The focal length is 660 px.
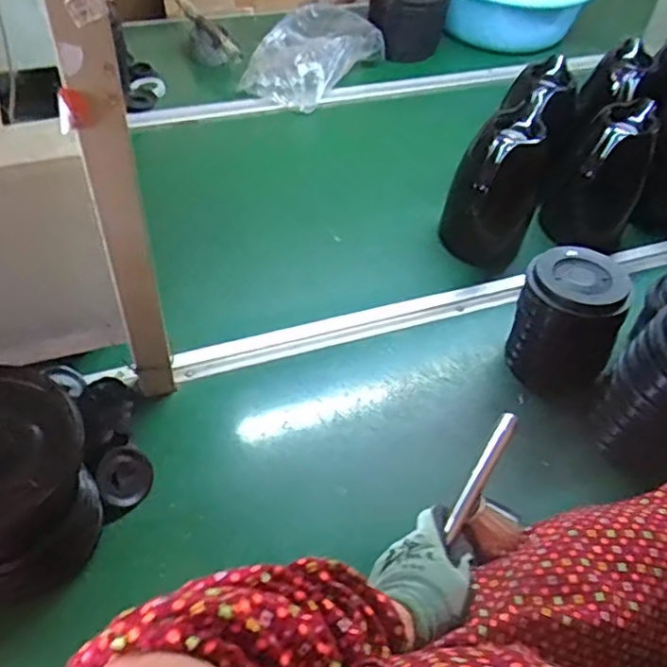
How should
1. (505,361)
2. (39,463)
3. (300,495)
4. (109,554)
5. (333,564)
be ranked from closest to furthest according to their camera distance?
(333,564) < (39,463) < (109,554) < (300,495) < (505,361)

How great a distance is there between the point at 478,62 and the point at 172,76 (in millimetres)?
673

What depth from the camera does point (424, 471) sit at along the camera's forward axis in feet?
2.522

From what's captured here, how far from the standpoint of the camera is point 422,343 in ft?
2.946

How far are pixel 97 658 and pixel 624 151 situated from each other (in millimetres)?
913

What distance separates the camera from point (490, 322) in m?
0.942

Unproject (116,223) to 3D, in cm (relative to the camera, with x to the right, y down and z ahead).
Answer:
(-19.7, -10.0, 60.4)

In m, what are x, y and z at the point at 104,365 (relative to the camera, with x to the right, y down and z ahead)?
(-0.276, 0.038, 0.800)

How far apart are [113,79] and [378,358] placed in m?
0.489

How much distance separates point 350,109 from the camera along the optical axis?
1324 mm

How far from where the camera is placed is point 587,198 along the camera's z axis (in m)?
1.023

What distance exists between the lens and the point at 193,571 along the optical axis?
0.686 m

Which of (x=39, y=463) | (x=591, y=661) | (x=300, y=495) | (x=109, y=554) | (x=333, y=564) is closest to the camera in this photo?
(x=333, y=564)

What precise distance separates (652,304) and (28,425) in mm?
773

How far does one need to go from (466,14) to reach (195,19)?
1.863 feet

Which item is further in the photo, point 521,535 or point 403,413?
point 403,413

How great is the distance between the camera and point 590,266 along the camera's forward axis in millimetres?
829

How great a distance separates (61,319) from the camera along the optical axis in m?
0.723

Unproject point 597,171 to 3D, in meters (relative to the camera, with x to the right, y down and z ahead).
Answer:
(0.379, -0.232, 0.953)

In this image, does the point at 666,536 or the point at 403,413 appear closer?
the point at 666,536

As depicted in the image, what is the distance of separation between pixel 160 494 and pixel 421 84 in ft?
3.328

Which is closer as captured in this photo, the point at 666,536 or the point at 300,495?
the point at 666,536

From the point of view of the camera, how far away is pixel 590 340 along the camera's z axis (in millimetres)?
834
